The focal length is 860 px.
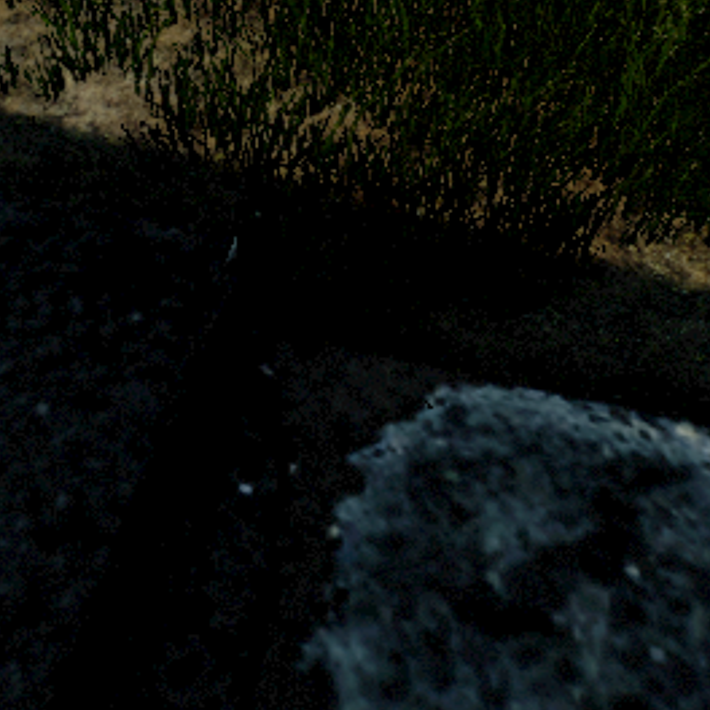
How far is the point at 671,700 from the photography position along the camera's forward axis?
89.0 inches

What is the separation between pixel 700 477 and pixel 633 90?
1614 mm

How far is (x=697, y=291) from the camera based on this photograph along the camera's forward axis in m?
3.42

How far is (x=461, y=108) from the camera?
3.52 m

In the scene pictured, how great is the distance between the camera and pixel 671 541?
102 inches

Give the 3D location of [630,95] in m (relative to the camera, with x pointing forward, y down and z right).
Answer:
(3.52, -1.09, 1.12)

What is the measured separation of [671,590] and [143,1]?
3336 millimetres

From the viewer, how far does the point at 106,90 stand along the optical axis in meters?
3.96

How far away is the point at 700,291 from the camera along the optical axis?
11.2 feet

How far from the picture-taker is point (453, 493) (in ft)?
8.61

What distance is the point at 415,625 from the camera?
91.6 inches

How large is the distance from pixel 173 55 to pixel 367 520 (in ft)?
8.86

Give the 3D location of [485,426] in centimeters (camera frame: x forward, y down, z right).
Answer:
(282, 20, 40)

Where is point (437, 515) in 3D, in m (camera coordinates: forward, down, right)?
(2.57, 0.43, 0.22)

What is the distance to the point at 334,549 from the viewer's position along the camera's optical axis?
2.45 m
